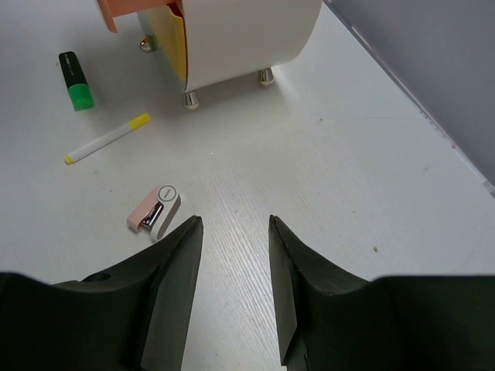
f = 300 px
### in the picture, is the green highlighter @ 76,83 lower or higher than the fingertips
The green highlighter @ 76,83 is higher in the picture.

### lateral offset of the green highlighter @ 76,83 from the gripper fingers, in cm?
23.9 cm left, more or less.

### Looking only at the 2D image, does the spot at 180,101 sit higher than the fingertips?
Yes.

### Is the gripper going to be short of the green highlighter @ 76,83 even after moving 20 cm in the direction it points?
Yes

